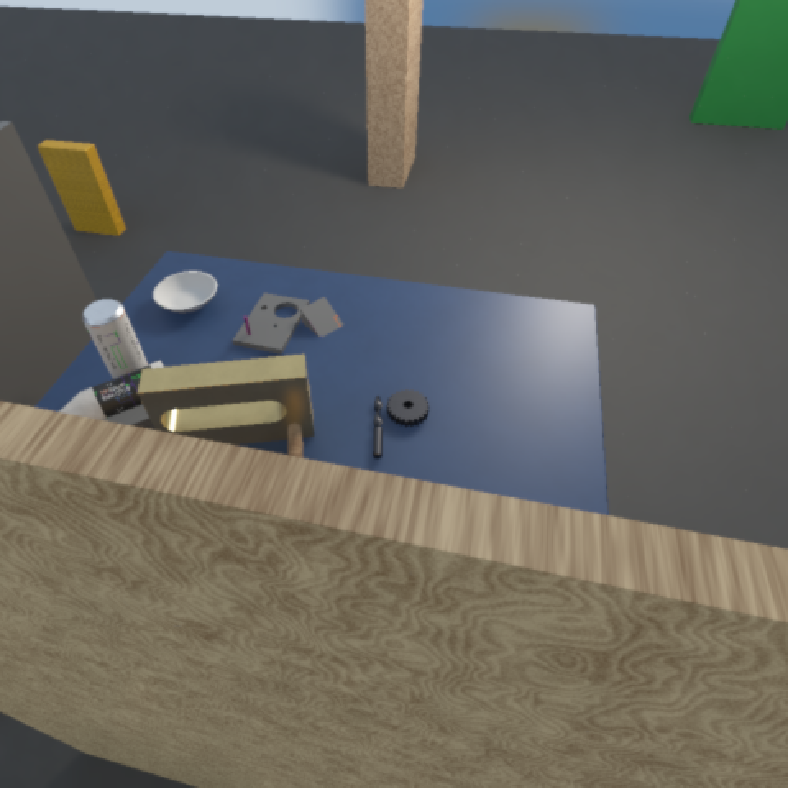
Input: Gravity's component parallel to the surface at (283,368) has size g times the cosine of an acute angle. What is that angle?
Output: 90 degrees.
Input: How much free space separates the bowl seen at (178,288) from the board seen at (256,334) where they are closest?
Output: 7.1 centimetres.
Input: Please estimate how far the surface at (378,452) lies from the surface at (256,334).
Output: 30.6 centimetres.
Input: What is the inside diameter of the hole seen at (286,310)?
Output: 4.2 centimetres.
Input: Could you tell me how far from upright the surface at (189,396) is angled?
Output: 2 degrees.
